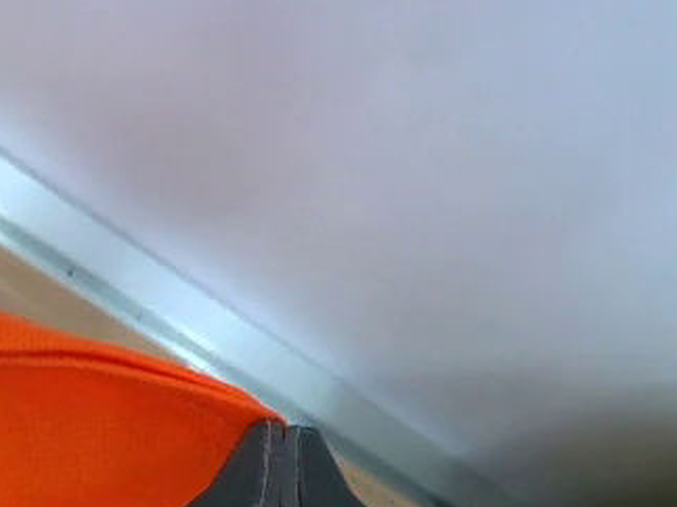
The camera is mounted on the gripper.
The distance between the lens and pixel (x=1, y=304) is 28.0 cm.
The nearer to the camera, of pixel (x=307, y=342) and pixel (x=564, y=95), is pixel (x=564, y=95).
Pixel (x=646, y=338) is at a depth of 27.5 cm.
The real-world distance between pixel (x=19, y=252) and pixel (x=564, y=95) is approximately 19.3 cm.
The picture puts pixel (x=208, y=147) at a depth of 27.3 cm.
The depth at pixel (x=309, y=482) is 10.9 cm.
